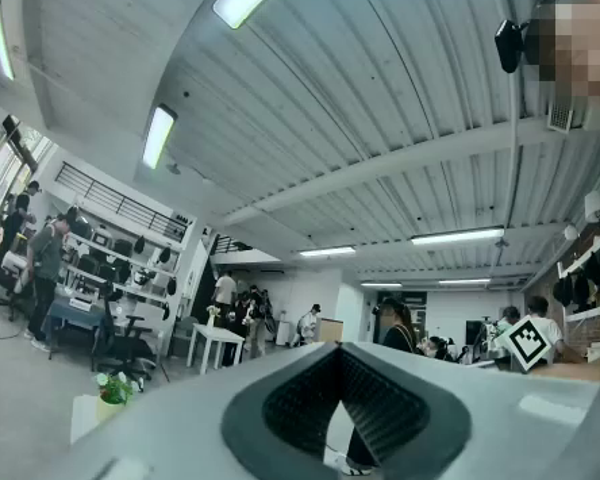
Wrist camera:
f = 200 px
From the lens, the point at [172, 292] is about 9.9 ft away.
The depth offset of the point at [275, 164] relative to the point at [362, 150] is 1.8 ft.
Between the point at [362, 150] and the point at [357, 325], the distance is 15.0 ft.
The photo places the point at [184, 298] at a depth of 17.4 ft.
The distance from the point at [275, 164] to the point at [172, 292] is 8.3 ft.
